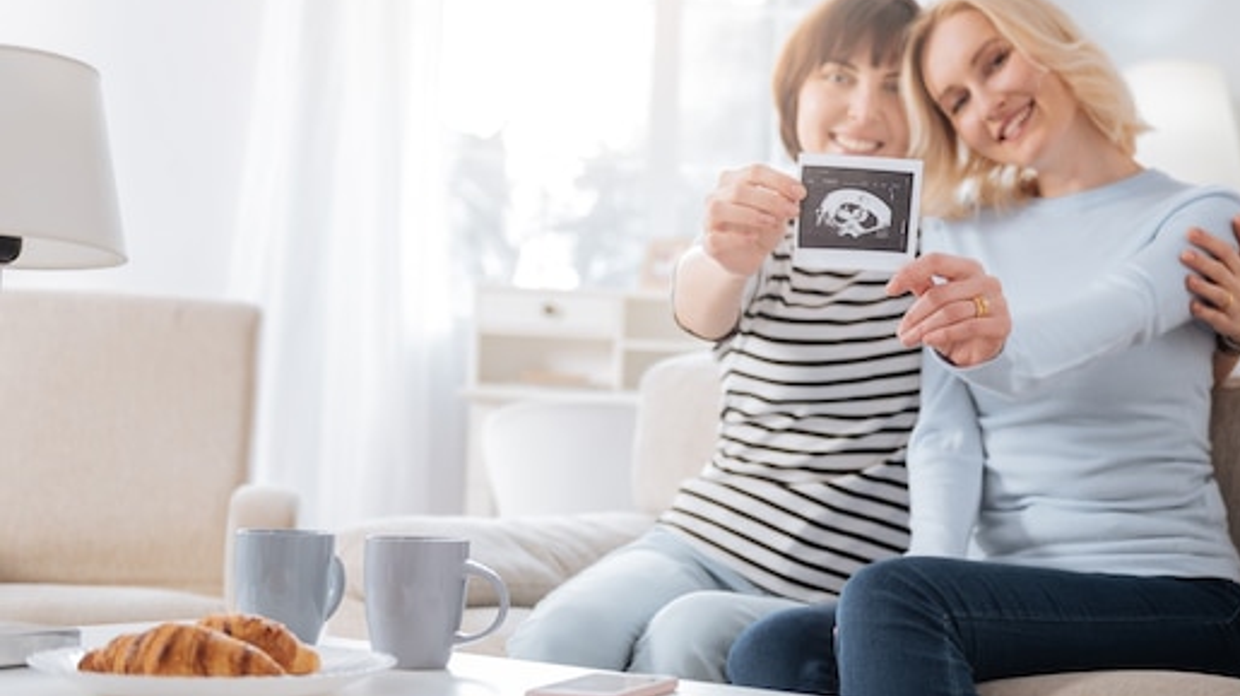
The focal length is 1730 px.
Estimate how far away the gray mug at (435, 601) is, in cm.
126.2
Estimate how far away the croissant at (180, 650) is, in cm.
107.7
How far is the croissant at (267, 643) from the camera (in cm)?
111.6
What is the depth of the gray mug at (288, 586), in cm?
129.5
